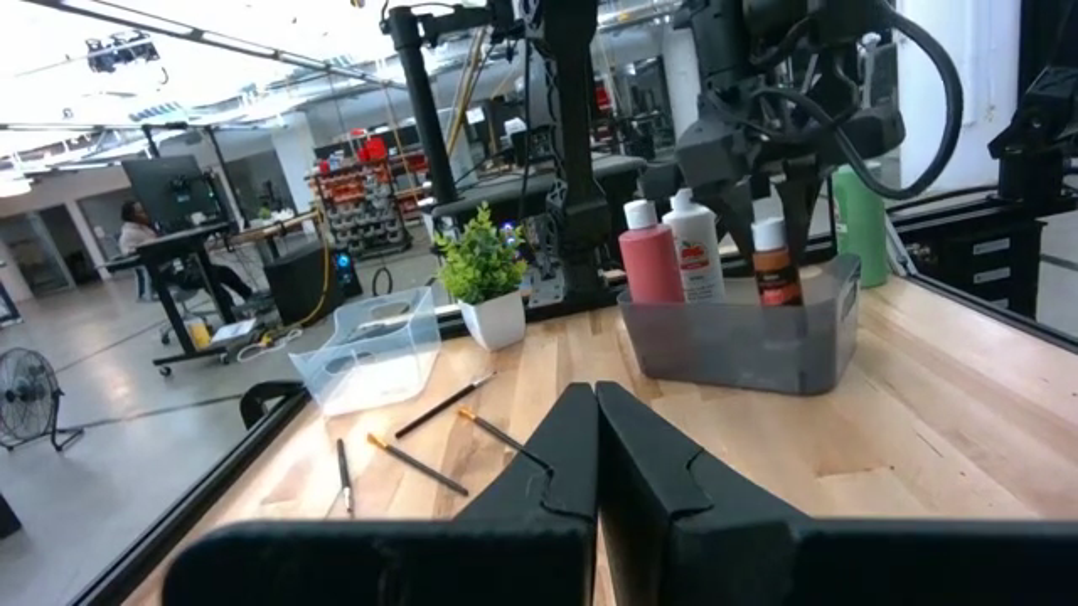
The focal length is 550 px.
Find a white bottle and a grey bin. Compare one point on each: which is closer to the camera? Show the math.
White bottle: pixel (691, 251), depth ≈ 53.7 cm
Grey bin: pixel (741, 357), depth ≈ 45.5 cm
Compare the depths: 45.5 < 53.7
Closer to the camera: grey bin
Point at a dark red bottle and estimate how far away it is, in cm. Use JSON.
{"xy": [775, 271], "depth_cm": 43.5}
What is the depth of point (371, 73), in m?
4.674
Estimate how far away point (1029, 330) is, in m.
0.458
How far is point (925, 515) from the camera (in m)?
0.300
